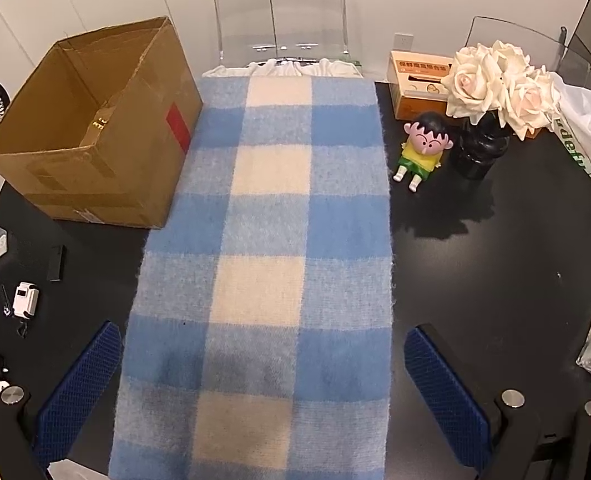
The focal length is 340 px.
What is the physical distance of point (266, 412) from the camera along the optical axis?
0.42 metres

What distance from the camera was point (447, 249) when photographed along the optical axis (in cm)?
50.3

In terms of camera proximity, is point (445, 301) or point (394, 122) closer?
point (445, 301)

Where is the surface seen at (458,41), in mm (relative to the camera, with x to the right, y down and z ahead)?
(754, -868, 1216)

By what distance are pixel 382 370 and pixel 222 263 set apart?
0.919ft

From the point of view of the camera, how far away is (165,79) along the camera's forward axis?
0.46 meters

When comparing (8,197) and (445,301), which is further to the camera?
(8,197)

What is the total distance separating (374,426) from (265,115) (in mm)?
557

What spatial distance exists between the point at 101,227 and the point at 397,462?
60.9cm

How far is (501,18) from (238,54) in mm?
1161

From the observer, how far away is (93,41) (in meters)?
0.48

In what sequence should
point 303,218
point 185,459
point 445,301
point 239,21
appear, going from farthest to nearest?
point 239,21 → point 303,218 → point 445,301 → point 185,459

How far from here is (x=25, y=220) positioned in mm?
554

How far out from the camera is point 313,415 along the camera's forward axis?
416mm

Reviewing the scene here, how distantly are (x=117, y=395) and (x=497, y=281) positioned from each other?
613mm

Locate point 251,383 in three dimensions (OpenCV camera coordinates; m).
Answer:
(-0.056, 0.196, 0.435)

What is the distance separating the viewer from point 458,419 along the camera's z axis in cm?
8.4

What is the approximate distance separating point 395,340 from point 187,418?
1.021ft

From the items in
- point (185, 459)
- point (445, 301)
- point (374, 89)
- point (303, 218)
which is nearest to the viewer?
point (185, 459)

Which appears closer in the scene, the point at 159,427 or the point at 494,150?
the point at 159,427

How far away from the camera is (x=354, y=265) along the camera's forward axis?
0.50 meters

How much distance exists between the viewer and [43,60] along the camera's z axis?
0.45 m

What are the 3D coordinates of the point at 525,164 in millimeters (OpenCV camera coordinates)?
(468, -143, 563)
